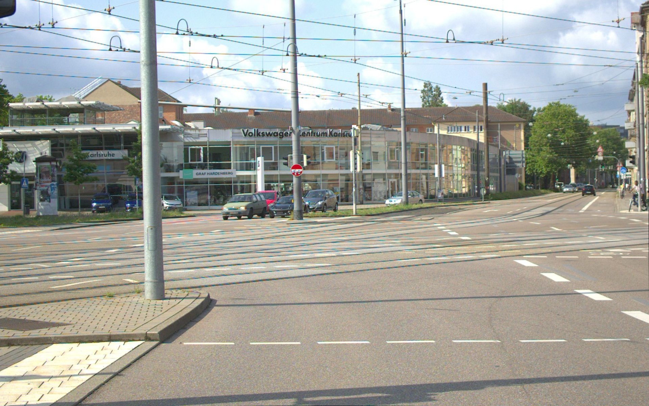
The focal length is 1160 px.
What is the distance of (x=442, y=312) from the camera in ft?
49.6

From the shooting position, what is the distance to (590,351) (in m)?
11.6

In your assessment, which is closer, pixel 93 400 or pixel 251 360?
pixel 93 400

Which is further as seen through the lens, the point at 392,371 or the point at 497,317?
the point at 497,317

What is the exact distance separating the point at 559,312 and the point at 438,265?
7473mm

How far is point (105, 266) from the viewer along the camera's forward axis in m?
24.0

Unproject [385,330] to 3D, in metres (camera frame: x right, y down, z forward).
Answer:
(0.72, 1.47, 13.07)

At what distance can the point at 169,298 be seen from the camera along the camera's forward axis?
15.4 meters

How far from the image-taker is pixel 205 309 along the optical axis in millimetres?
14299

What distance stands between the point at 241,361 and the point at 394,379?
167 cm

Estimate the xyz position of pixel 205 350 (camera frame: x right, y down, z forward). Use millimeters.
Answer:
(-1155, 1474, 11387)

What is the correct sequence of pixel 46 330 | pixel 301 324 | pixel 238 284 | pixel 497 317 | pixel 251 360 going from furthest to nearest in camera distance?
pixel 238 284
pixel 497 317
pixel 301 324
pixel 46 330
pixel 251 360

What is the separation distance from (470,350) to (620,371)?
73.0 inches

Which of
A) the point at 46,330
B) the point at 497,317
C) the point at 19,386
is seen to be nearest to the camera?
the point at 19,386

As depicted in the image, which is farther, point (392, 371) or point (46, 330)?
point (46, 330)

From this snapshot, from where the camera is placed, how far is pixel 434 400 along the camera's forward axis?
8.74 meters

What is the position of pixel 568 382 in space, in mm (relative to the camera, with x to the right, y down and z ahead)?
(2031, 1504, 9569)

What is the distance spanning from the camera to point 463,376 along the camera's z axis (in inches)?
389

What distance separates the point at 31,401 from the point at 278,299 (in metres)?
8.31

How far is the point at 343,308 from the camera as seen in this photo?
15.5 metres

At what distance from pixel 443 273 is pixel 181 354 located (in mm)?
10583

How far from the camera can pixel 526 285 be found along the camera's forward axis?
19.0m

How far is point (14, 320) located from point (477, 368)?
569 cm
